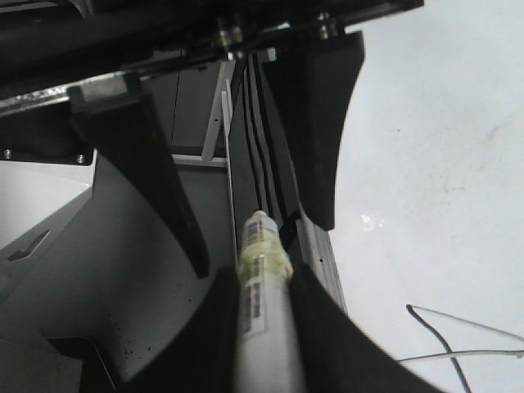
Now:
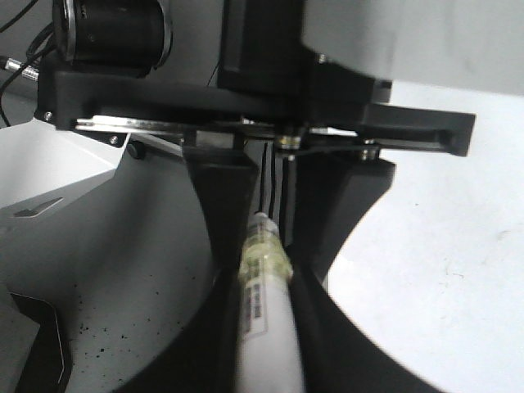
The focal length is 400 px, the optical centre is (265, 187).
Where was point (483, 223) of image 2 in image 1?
[471, 128]
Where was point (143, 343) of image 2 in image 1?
hidden
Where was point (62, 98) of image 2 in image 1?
moved
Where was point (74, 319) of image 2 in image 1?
[116, 347]
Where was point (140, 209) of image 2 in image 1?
[150, 224]
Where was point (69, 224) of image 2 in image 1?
[85, 259]
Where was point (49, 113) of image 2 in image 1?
[8, 150]
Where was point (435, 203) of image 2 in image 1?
[418, 124]
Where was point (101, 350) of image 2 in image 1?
hidden
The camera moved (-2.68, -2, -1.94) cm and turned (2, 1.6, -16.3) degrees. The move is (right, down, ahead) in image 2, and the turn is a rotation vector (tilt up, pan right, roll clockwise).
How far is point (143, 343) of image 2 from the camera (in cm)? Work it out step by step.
Same point in image 1: hidden, so can't triangulate
Depth by eye ≈ 109.2 cm
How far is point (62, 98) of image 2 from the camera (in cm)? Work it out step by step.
Same point in image 1: it moved, so can't triangulate
Depth by eye ≈ 12.1 cm
